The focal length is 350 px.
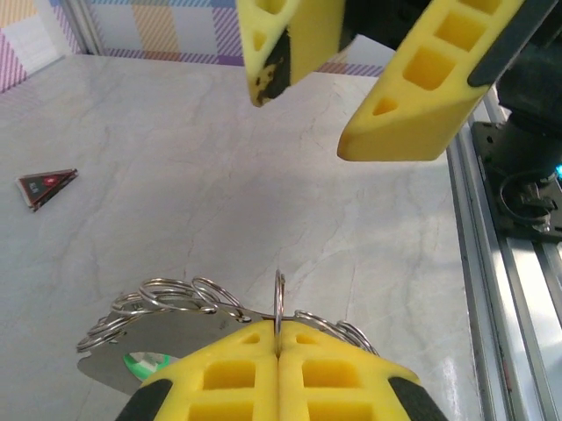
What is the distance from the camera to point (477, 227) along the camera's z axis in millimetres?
337

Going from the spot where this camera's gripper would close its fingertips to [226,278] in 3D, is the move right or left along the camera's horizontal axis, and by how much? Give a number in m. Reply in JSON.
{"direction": "left", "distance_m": 0.044}

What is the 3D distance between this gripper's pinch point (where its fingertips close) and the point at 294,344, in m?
0.017

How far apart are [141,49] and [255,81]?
0.772 meters

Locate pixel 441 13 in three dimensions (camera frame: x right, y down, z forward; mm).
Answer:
(44, -53, 91)

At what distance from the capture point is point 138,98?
0.550 m

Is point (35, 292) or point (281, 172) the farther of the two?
point (281, 172)

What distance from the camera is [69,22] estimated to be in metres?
0.707

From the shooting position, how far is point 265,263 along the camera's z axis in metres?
0.310

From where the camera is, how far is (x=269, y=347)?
0.247 ft

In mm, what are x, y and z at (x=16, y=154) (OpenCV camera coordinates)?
(-339, -74, 445)

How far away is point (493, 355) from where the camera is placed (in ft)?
0.816

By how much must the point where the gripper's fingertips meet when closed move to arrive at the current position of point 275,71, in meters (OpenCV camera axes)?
(-0.001, -0.081, 0.020)

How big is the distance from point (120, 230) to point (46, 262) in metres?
0.070

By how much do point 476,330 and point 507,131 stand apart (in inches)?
8.26

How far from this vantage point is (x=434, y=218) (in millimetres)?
343

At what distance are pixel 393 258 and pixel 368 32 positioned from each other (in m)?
0.207

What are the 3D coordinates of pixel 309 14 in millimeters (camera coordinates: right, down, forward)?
(11, -64, 111)

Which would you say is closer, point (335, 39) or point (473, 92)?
point (473, 92)

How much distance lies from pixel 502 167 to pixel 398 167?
106 millimetres

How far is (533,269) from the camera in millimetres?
296

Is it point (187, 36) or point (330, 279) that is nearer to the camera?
point (330, 279)

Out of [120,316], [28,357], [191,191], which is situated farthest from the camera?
[191,191]

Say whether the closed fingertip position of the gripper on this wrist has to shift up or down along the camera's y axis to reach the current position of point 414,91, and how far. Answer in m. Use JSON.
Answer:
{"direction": "up", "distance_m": 0.067}

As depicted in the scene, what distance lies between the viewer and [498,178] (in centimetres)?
36.2

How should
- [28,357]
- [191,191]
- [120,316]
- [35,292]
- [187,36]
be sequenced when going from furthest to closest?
[187,36]
[191,191]
[35,292]
[28,357]
[120,316]
